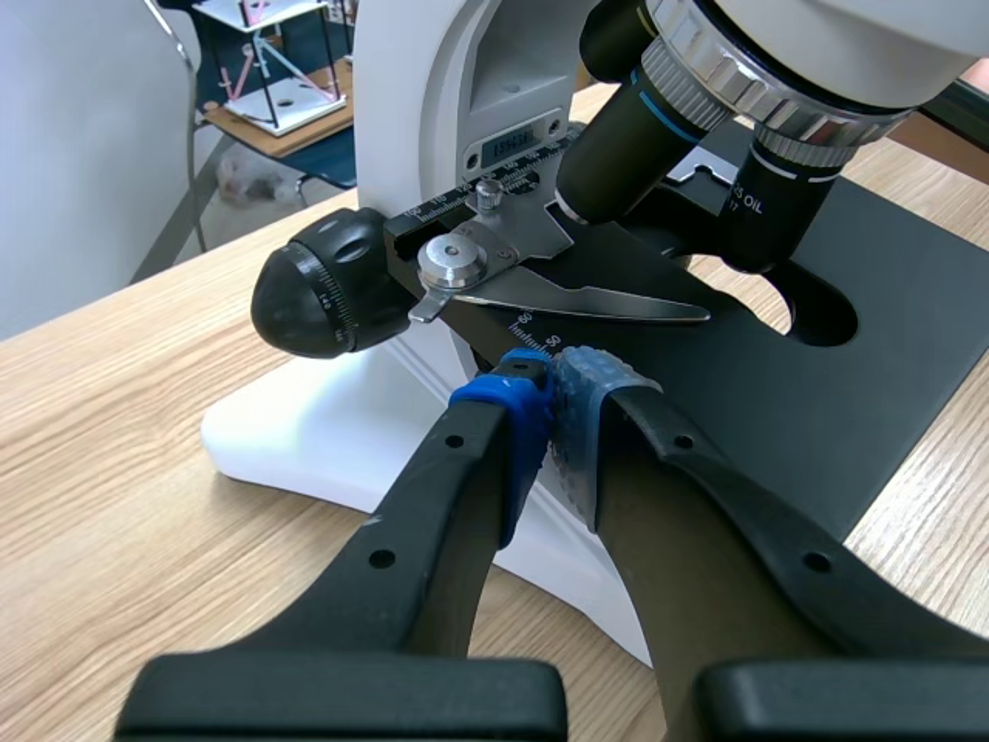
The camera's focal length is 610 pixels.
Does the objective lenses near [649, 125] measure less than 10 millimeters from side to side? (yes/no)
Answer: No.
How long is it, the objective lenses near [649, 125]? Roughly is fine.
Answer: 43 millimeters.
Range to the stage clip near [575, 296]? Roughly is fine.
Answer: 158 millimeters.
